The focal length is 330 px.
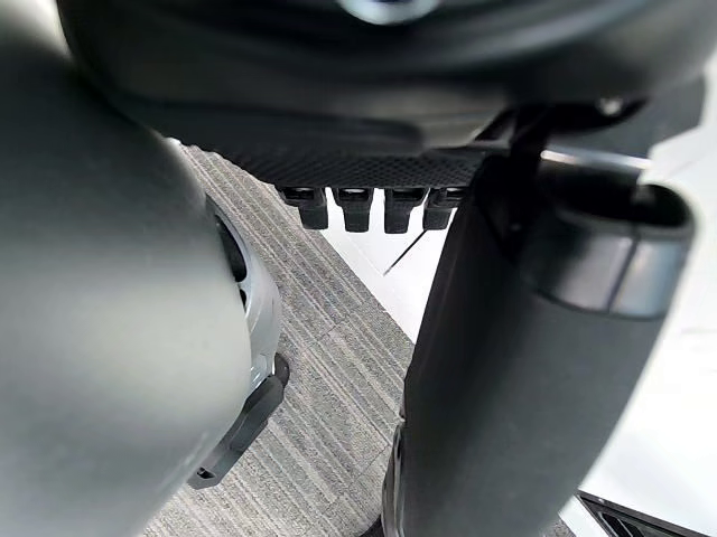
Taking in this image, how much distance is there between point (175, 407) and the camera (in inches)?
2.61

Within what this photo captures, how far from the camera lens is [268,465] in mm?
532

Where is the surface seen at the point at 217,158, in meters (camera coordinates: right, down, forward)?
(-0.301, -0.239, 0.637)

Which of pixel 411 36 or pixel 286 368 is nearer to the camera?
pixel 411 36

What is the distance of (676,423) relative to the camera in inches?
10.50

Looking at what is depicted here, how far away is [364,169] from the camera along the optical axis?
0.07 meters

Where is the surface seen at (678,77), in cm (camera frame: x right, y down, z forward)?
(4.2, -2.9, 4.5)

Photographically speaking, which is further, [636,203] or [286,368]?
[286,368]

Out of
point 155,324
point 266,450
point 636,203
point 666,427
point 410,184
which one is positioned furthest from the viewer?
point 266,450

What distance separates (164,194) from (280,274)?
0.56m

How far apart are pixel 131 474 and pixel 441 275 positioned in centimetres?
6.8

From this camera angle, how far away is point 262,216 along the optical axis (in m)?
0.62

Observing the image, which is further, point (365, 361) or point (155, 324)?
point (365, 361)

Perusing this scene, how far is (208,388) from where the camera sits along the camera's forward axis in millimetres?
75

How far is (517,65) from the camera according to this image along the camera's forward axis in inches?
1.66

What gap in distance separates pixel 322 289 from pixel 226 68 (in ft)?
1.88

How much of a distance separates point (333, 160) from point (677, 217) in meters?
0.06

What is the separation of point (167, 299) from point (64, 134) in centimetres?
3.0

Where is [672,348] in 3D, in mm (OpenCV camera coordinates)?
(207, 46, 230)

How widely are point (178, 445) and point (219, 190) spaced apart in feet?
2.11

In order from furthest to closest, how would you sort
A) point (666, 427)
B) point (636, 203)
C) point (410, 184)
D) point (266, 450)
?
point (266, 450), point (666, 427), point (410, 184), point (636, 203)

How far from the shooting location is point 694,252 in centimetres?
18.5

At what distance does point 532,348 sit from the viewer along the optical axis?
0.133ft
